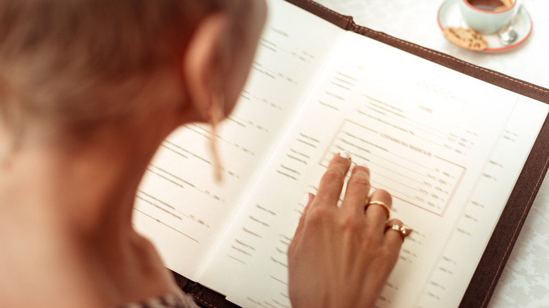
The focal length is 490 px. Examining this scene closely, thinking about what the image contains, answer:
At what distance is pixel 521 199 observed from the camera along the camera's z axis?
1.81 feet

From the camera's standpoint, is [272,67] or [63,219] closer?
[63,219]

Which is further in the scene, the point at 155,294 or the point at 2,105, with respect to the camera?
the point at 155,294

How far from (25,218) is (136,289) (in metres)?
0.10

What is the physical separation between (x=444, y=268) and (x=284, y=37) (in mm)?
375

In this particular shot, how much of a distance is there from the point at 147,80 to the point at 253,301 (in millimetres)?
327

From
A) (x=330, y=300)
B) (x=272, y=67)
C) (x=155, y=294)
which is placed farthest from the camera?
(x=272, y=67)

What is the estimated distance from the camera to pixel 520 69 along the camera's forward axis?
2.21 ft

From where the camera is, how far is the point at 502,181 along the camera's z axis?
1.85 ft

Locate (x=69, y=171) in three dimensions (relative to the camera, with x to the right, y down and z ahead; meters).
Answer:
(-0.13, 0.01, 0.31)

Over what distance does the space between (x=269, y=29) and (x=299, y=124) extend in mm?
165

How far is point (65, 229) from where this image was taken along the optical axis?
311mm

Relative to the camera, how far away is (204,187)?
0.60m

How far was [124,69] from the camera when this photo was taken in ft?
0.85

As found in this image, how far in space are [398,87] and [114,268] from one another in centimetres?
44

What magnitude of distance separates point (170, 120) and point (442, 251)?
1.12 ft

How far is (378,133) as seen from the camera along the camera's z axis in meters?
0.61

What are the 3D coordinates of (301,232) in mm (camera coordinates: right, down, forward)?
(29, 85, 533)

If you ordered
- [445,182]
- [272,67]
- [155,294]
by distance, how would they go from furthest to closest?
[272,67]
[445,182]
[155,294]

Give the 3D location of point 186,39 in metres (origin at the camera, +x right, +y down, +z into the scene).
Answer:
(-0.05, -0.07, 0.28)

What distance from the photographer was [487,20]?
0.66m

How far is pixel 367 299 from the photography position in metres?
0.49

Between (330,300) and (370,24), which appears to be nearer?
(330,300)
